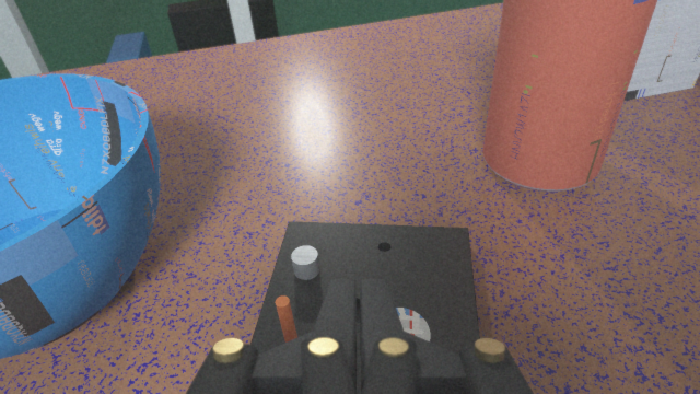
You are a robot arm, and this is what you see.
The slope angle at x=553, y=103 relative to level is 90 deg.
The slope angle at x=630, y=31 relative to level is 90 deg.
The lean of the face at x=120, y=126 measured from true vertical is 13 deg.
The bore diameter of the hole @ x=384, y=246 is 0.6 cm.
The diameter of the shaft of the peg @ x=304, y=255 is 1.2 cm.
